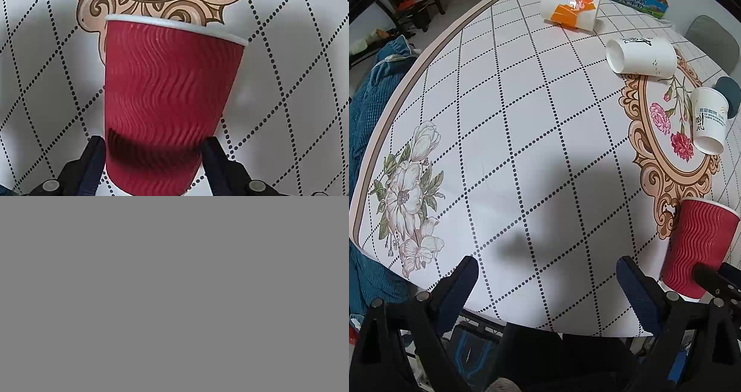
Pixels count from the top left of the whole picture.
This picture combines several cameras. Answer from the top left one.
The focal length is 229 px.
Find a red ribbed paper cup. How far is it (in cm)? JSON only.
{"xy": [165, 105], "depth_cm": 10.2}
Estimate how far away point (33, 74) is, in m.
0.20
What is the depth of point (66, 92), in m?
0.20
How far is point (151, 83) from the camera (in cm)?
10.0
